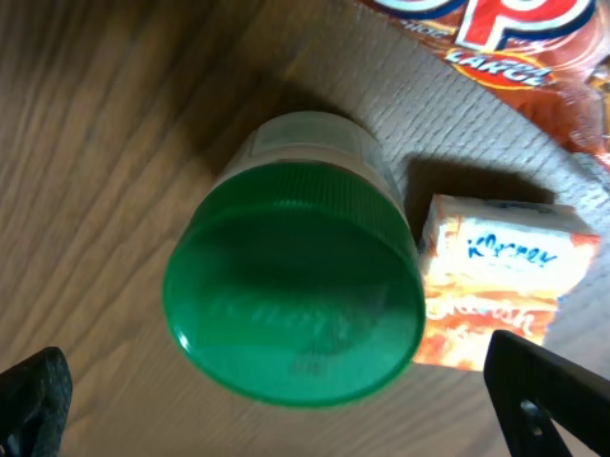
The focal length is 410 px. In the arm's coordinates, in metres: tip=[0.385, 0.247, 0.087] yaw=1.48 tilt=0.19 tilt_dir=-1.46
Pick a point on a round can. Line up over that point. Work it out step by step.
Round can: pixel (292, 297)
Where the gripper would land: (276, 343)
Error right in the picture ≈ 0.004 m
Error up in the picture ≈ 0.014 m
Picture right, in the arm's axes = (cos(yaw), sin(yaw)) = (cos(1.48), sin(1.48)) = (0.091, 0.996)
Picture up, in the arm's axes = (-sin(yaw), cos(yaw)) = (-0.996, 0.091)
Move = error right * picture right + error up * picture up = 0.004 * (0.091, 0.996) + 0.014 * (-0.996, 0.091) = (-0.014, 0.005) m
Target = tip + move = (0.385, 0.247) + (-0.014, 0.005) = (0.371, 0.252) m
Distance to move = sqrt((-0.014)^2 + 0.005^2) = 0.015 m
Lined up before the move (within 0.02 m)? 0.015 < 0.02, so yes
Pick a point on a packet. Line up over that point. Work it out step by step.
Packet: pixel (553, 52)
Where the gripper would land: (276, 343)
Error right in the picture ≈ 0.068 m
Error up in the picture ≈ 0.065 m
Picture right, in the arm's axes = (cos(yaw), sin(yaw)) = (cos(1.48), sin(1.48)) = (0.091, 0.996)
Picture up, in the arm's axes = (-sin(yaw), cos(yaw)) = (-0.996, 0.091)
Move = error right * picture right + error up * picture up = 0.068 * (0.091, 0.996) + 0.065 * (-0.996, 0.091) = (-0.059, 0.074) m
Target = tip + move = (0.385, 0.247) + (-0.059, 0.074) = (0.326, 0.321) m
Distance to move = sqrt((-0.059)^2 + 0.074^2) = 0.095 m
Lined up before the move (within 0.02 m)? 0.095 >= 0.02, so no
